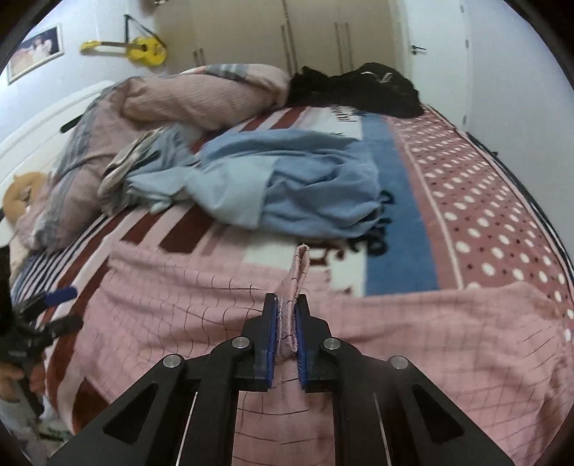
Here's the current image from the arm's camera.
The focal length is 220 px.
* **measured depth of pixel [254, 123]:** 29.6 in
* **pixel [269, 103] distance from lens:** 32.2 in
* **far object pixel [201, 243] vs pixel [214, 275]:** pixel [201, 243]
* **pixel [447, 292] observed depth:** 5.3 in
